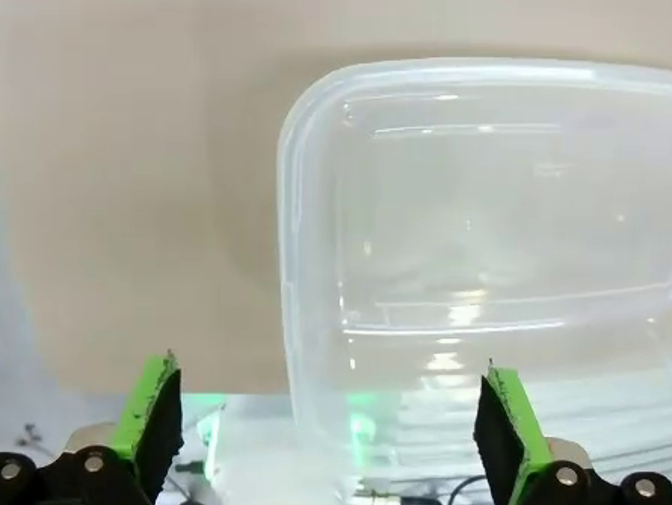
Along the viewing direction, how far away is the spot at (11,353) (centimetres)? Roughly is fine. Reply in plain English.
In camera coordinates, the spot at (11,353) has a depth of 142cm.
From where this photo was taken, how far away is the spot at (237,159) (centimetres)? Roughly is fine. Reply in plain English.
Measured from the camera, the spot at (237,159) is 31cm away.
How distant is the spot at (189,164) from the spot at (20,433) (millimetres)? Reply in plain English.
The straight-line distance between the spot at (20,433) and the spot at (189,164) is 1710mm.
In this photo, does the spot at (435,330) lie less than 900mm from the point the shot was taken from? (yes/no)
Yes
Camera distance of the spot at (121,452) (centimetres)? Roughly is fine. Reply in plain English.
Looking through the camera, the spot at (121,452) is about 10cm away.
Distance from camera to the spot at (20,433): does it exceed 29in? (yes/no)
Yes
